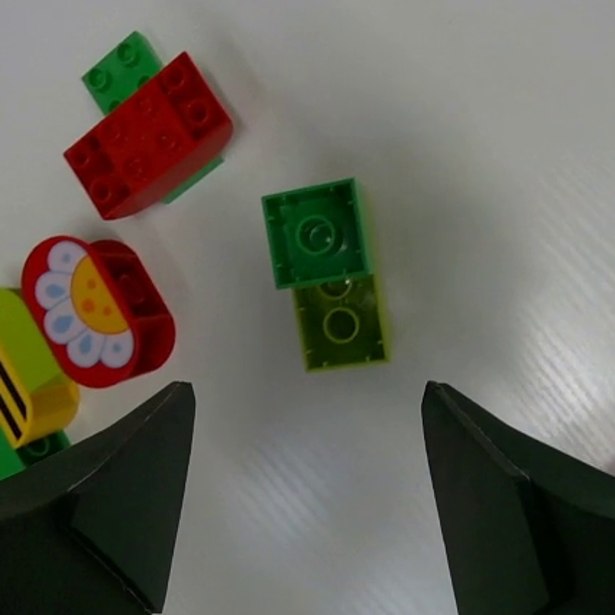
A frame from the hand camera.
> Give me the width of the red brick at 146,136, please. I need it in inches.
Around 1.4in.
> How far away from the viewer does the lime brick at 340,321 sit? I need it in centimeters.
Around 20.7cm.
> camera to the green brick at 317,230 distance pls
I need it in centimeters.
Around 19.0cm.
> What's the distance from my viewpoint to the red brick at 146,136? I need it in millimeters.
Around 212mm.
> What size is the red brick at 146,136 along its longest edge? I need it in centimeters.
Around 6.0cm.
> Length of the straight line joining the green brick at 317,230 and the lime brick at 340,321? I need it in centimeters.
Around 3.6cm.
